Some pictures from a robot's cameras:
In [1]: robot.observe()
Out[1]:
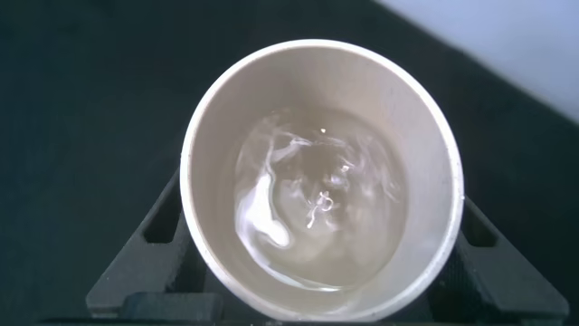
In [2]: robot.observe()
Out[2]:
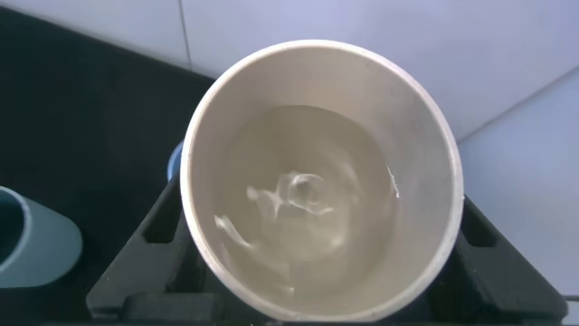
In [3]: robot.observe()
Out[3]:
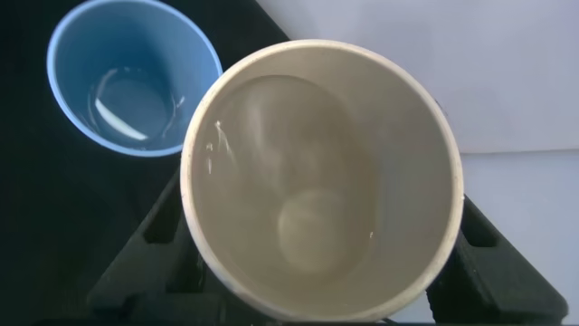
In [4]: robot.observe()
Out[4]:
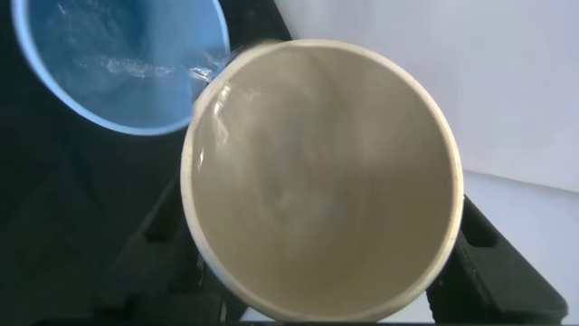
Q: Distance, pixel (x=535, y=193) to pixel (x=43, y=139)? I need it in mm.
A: 504 mm.
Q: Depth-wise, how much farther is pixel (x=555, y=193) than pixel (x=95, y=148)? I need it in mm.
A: 165 mm.
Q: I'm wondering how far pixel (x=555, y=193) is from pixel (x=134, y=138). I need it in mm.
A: 477 mm.
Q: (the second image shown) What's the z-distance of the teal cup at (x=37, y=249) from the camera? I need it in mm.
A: 226 mm.
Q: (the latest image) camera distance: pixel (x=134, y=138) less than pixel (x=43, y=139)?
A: No.
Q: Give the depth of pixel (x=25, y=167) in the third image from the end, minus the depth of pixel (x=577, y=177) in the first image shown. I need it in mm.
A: 55 mm.
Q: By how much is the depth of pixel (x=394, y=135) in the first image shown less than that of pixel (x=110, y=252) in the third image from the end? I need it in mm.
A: 199 mm.
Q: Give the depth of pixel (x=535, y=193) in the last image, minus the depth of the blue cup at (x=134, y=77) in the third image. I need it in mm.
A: 143 mm.
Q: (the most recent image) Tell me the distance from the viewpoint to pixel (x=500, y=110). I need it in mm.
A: 303 mm.
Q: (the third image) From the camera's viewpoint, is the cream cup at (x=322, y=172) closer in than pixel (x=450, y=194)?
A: No.
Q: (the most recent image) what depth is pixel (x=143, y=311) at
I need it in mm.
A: 61 mm.
